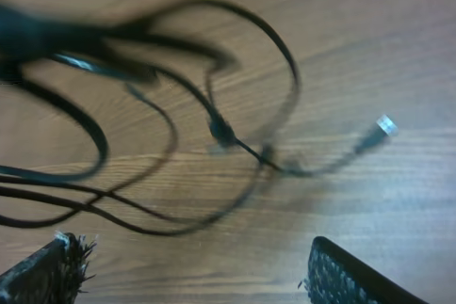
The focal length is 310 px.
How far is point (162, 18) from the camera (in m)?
0.584
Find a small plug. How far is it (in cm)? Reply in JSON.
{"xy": [383, 130], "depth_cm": 32.6}
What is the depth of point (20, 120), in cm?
77.9
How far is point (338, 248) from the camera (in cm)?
8.2
